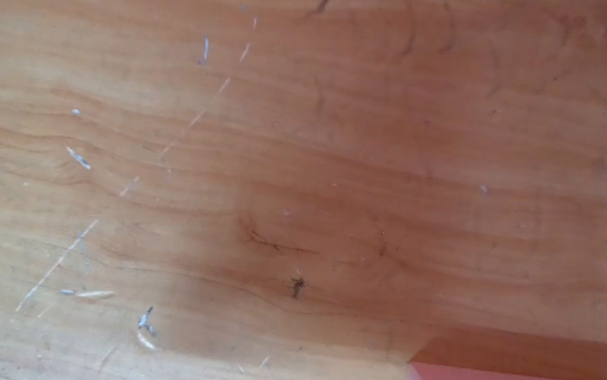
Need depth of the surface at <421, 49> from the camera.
Roughly 12.5 cm.
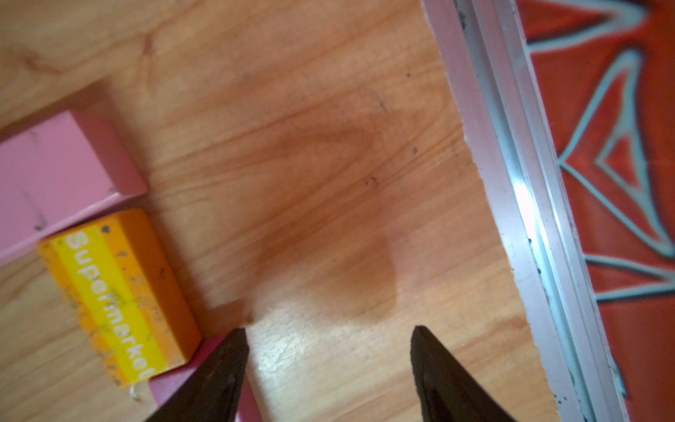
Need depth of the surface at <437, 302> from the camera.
Roughly 11.9 cm.
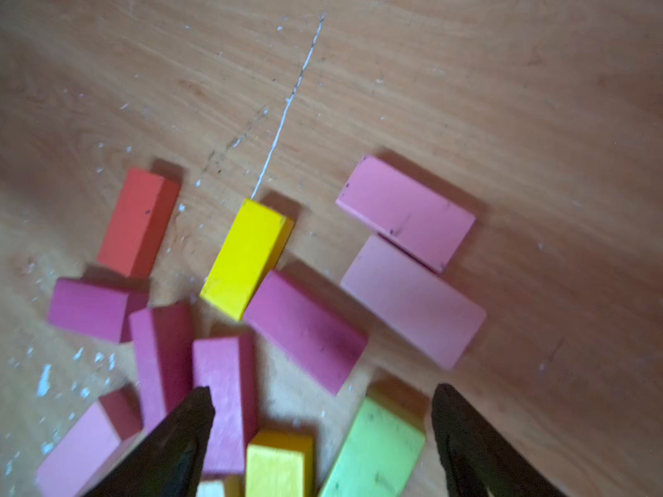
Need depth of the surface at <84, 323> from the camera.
Roughly 17.5 cm.
